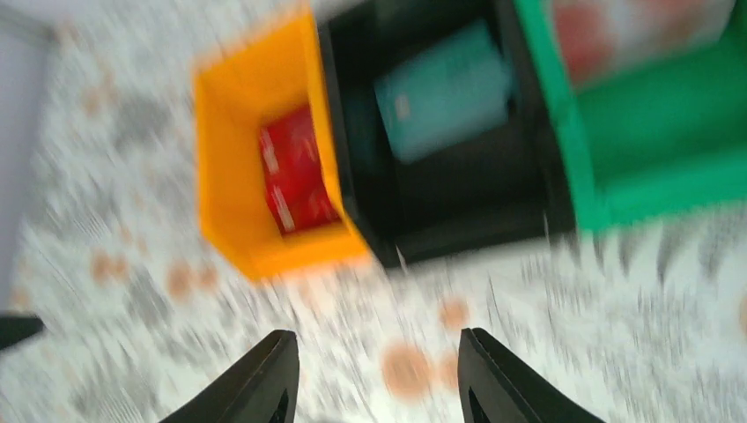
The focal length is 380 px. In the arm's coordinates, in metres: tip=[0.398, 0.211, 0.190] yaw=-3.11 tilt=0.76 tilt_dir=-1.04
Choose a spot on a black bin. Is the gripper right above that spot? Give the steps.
Black bin: at (476, 229)
Where the gripper would land: (498, 315)
Gap right in the image: about -0.001 m
Gap up in the image: about 0.050 m
Image right, in the arm's axes = (cos(yaw), sin(yaw)) = (cos(-3.11), sin(-3.11)) = (-1.000, -0.032)
Image up, in the arm's axes = (-sin(yaw), cos(yaw)) = (0.032, -1.000)
Move = gap right * image right + gap up * image up = -0.001 * (-1.000, -0.032) + 0.050 * (0.032, -1.000) = (0.003, -0.050) m
Goal = tip + move = (0.398, 0.211) + (0.003, -0.050) = (0.401, 0.161) m
Distance to move = sqrt(0.003^2 + (-0.050)^2) = 0.050 m
Lined up (within 0.02 m)? 0.050 >= 0.02, so no
